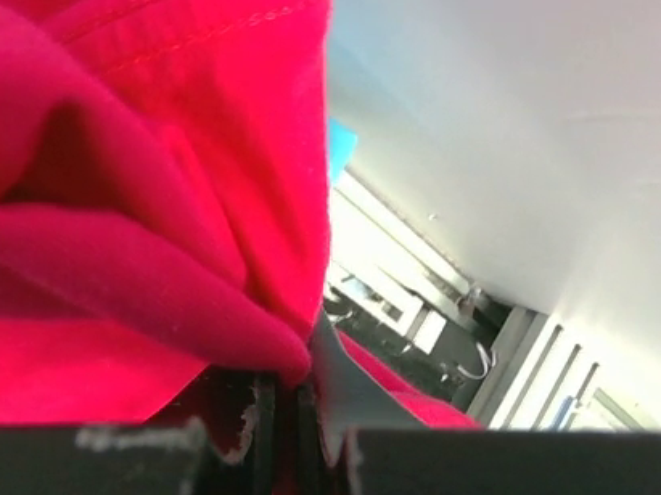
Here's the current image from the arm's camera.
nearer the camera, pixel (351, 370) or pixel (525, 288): pixel (351, 370)
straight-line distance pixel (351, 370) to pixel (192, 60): 6 cm
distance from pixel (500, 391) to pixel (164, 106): 35 cm
